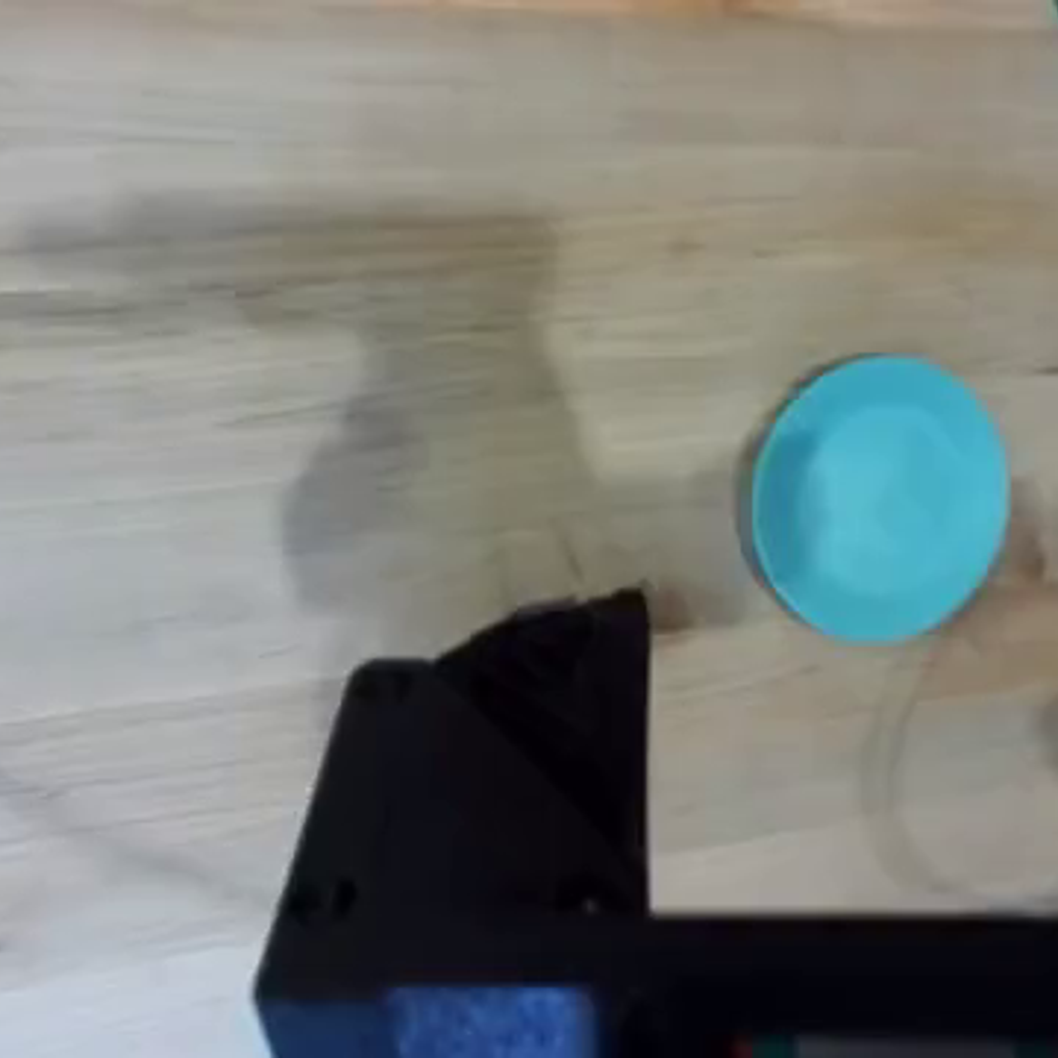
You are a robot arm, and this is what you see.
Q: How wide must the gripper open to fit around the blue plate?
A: 115 mm
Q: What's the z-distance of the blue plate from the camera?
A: 430 mm
